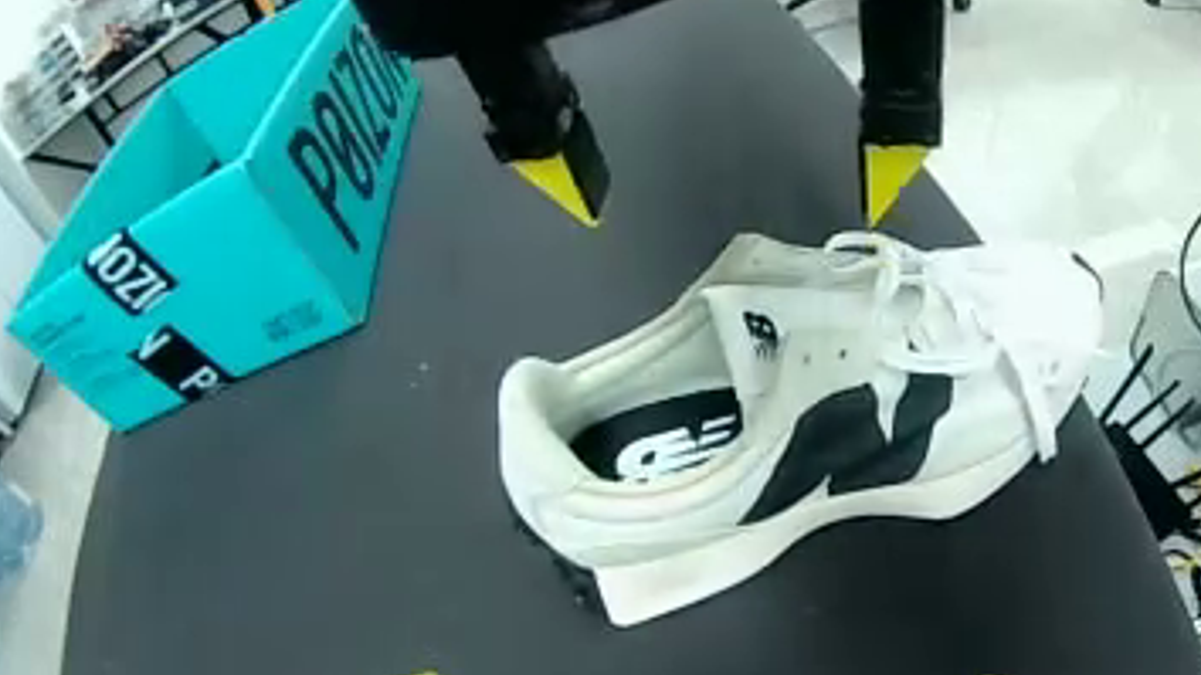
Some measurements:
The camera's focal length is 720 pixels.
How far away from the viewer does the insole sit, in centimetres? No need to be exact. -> Roughly 31 cm from the viewpoint.
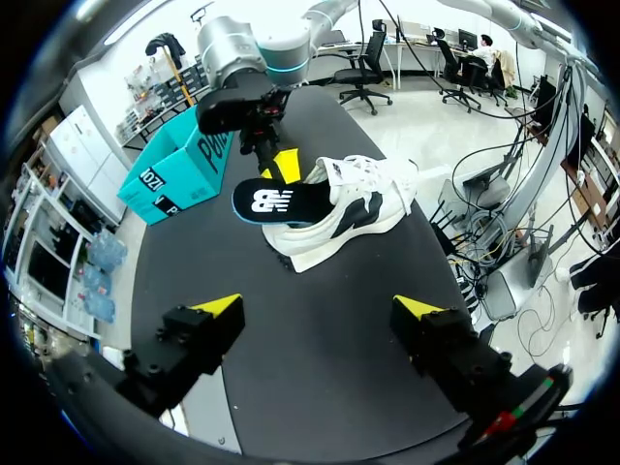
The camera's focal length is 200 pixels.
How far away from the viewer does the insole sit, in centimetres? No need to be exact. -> Roughly 23 cm from the viewpoint.
